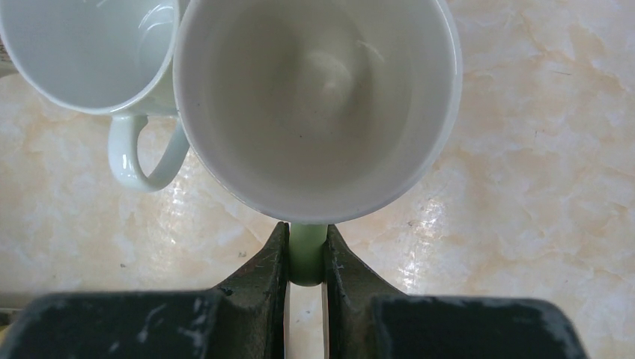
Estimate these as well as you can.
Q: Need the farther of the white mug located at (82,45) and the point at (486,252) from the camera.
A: Comparing the white mug located at (82,45) with the point at (486,252), the object at greater depth is the point at (486,252).
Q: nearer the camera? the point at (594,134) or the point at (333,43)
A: The nearer to the camera, of the point at (594,134) and the point at (333,43), is the point at (333,43).
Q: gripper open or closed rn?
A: Closed on a mug handle.
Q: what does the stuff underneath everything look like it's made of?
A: It looks like glossy marbled stone or tile.
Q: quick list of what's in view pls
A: Two white mugs, a cream marbled surface and the dark gripper fingers.
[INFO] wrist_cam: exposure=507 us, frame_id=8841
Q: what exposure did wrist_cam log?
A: 507 us
